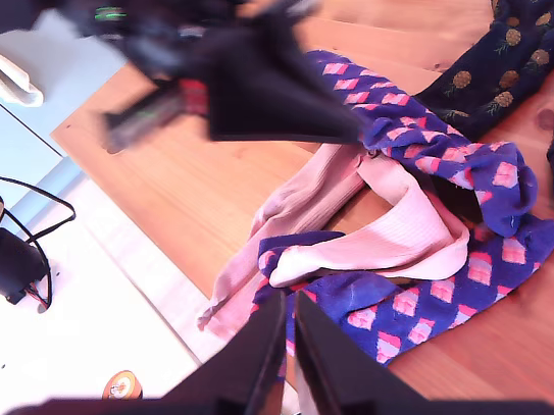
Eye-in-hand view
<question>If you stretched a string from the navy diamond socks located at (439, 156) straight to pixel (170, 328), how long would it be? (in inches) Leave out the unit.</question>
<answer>11</answer>
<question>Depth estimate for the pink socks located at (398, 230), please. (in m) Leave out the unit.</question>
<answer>0.33</answer>
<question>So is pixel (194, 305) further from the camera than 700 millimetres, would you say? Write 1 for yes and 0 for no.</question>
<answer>0</answer>
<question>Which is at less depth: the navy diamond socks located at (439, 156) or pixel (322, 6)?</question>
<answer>navy diamond socks located at (439, 156)</answer>
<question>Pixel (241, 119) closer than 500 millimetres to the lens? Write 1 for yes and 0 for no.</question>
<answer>1</answer>
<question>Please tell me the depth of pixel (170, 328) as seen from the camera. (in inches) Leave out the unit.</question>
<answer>16</answer>
